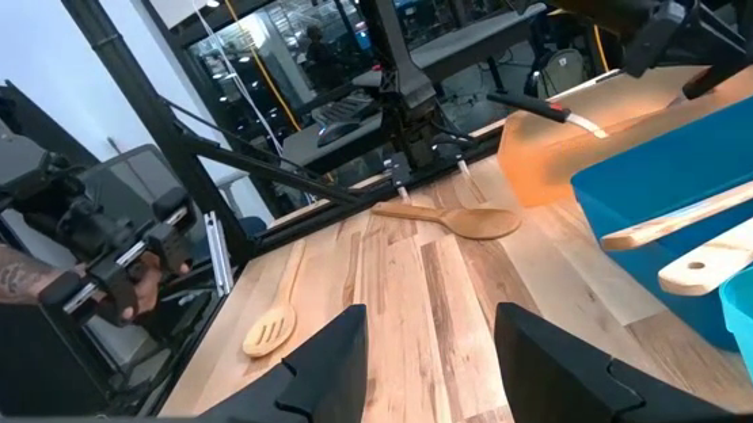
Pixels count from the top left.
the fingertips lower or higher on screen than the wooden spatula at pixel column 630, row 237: Lower
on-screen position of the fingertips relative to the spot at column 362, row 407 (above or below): Above
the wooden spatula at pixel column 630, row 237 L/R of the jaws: Right
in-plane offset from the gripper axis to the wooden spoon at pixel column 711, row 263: Right 141 millimeters, down 28 millimeters
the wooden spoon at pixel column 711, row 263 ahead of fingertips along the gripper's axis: 100 millimeters
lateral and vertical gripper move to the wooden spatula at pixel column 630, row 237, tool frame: Right 115 millimeters, down 25 millimeters
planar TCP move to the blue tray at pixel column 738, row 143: Right 285 millimeters, up 4 millimeters
